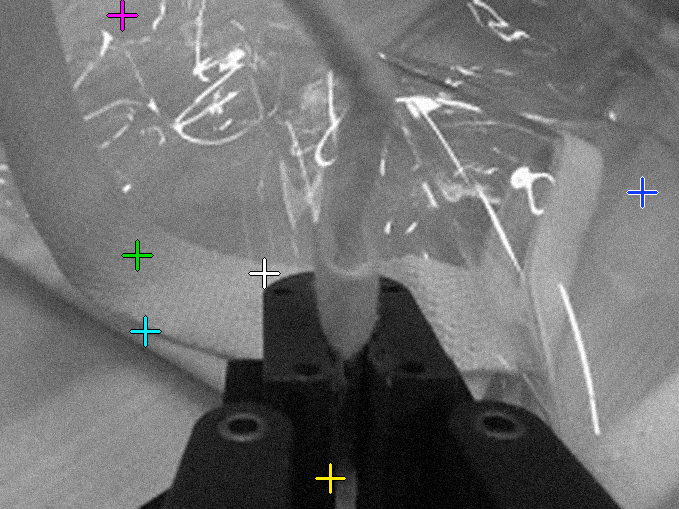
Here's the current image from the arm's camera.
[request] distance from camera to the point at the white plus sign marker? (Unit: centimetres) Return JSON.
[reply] {"estimate_cm": 12.8}
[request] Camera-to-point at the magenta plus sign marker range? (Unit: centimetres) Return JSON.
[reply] {"estimate_cm": 19.2}
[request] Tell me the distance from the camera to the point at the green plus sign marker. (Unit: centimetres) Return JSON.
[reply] {"estimate_cm": 11.6}
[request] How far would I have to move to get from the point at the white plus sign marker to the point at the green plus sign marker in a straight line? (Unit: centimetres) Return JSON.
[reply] {"estimate_cm": 2.6}
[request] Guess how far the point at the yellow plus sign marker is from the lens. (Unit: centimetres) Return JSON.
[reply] {"estimate_cm": 7.6}
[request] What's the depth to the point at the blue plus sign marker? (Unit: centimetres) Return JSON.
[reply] {"estimate_cm": 18.7}
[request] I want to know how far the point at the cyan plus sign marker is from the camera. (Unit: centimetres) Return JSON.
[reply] {"estimate_cm": 11.4}
